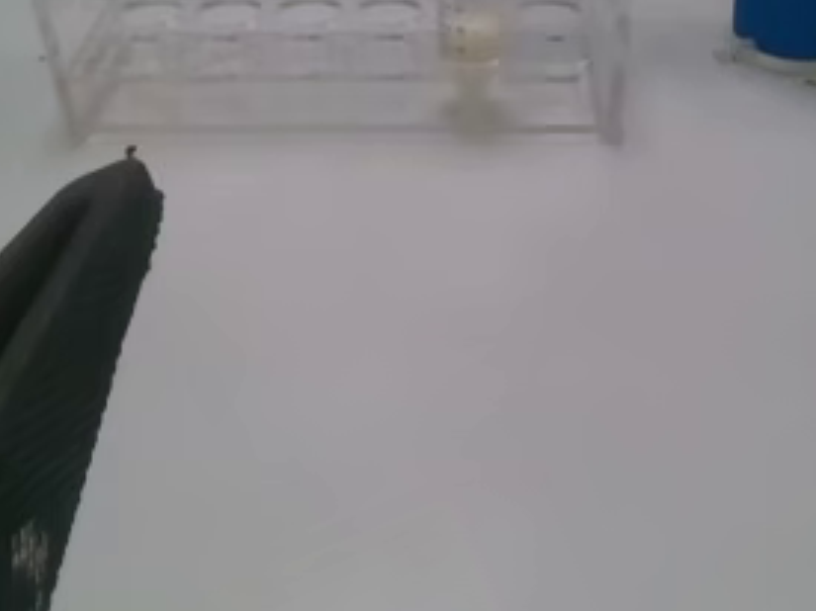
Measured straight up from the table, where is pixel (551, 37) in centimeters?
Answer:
~4.2 cm
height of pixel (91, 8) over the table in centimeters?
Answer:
~5.4 cm
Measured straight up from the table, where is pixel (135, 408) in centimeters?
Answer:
~0.0 cm
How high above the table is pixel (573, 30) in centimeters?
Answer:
~4.4 cm
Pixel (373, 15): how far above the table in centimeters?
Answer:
~5.1 cm
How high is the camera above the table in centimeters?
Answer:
~23.0 cm
